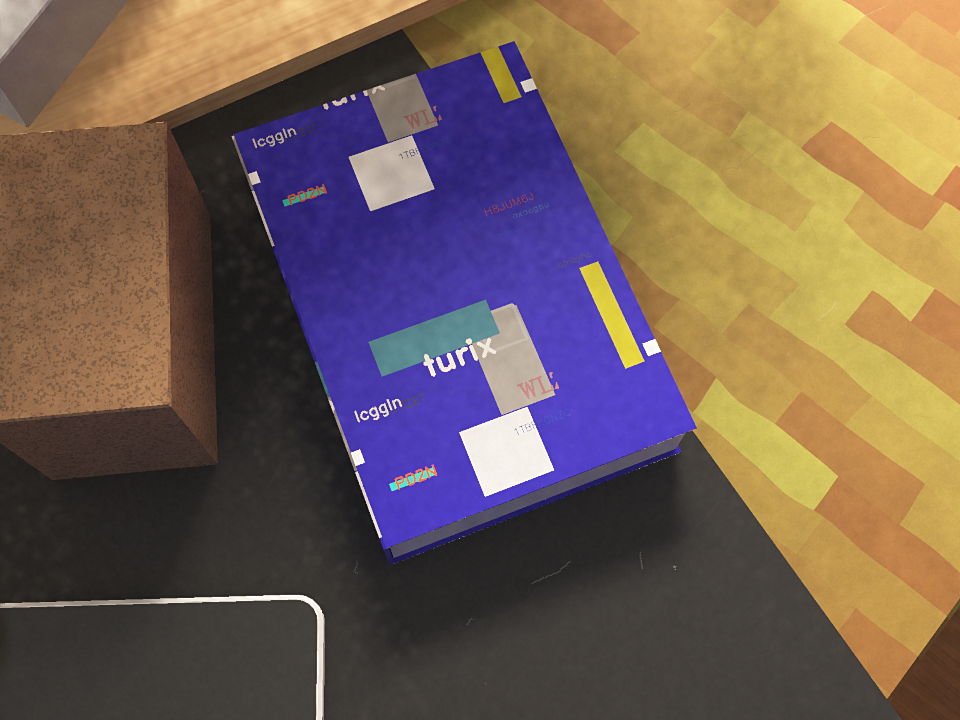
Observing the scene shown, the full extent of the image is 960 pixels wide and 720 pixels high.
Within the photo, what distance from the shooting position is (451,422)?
17.23 inches

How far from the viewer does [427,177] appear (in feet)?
1.546

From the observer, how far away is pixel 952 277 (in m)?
0.499

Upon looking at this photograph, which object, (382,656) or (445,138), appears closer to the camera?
(382,656)

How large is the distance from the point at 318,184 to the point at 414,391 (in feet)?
0.312

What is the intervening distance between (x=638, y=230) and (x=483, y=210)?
77 millimetres

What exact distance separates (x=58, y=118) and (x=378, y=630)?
257mm

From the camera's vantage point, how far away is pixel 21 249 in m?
0.412

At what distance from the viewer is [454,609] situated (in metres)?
0.450

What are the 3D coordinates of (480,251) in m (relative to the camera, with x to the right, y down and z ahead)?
(0.000, -0.042, 0.461)

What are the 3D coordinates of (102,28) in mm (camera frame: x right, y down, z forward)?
(-165, -145, 516)

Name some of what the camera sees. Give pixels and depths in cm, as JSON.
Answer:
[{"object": "box", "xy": [105, 303], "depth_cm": 40.5}]

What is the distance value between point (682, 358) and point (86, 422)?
23.4 centimetres

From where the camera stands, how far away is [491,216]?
0.466m

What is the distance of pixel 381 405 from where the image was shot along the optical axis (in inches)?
17.30

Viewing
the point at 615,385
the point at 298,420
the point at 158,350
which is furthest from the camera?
the point at 298,420

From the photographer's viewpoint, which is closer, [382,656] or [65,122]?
[382,656]

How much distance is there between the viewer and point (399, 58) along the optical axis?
531 mm
